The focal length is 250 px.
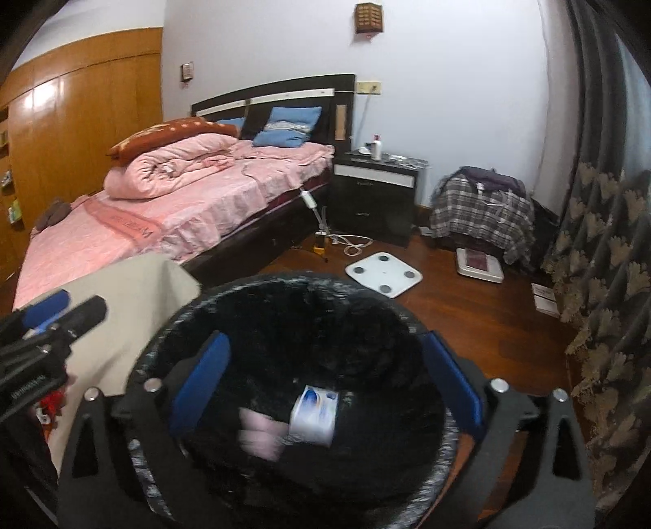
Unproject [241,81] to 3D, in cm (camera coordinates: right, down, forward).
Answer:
(-76.9, -167.7, 168.8)

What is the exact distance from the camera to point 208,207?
0.884 metres

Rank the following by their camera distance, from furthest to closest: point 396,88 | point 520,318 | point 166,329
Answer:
point 396,88, point 520,318, point 166,329

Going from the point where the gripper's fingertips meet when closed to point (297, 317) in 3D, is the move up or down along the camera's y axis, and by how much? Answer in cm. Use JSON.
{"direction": "down", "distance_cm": 3.2}

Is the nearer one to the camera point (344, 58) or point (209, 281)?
point (209, 281)

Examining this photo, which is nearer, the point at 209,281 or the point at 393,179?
the point at 209,281

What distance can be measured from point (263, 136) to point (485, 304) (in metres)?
1.706

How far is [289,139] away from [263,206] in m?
0.623

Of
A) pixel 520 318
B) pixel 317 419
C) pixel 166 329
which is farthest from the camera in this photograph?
pixel 520 318

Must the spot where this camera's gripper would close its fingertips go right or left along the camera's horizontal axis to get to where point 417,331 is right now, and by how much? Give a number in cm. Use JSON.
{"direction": "right", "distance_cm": 10.0}

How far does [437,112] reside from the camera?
4.005 feet

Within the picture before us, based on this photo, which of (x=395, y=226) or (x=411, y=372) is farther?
(x=395, y=226)

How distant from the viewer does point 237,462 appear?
217 millimetres

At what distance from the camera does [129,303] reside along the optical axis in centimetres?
31.3

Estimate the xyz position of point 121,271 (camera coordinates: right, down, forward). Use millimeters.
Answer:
(-419, 8, 382)

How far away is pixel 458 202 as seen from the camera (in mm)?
1191

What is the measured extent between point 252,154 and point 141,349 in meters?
1.490

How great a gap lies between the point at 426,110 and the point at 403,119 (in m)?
0.172

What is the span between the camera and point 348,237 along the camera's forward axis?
151.6 centimetres

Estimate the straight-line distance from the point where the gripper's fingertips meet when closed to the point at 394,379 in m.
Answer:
0.202

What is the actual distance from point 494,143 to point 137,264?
5.806 feet

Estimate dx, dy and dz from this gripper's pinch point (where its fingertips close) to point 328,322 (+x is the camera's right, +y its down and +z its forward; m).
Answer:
(0.001, 0.038, 0.200)

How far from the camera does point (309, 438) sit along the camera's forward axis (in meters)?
0.277

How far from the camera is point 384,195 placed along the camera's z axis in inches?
51.55

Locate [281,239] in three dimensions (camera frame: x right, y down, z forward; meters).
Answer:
(-0.243, -0.149, 1.316)

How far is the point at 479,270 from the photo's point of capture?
1149 mm

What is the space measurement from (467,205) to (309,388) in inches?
49.59
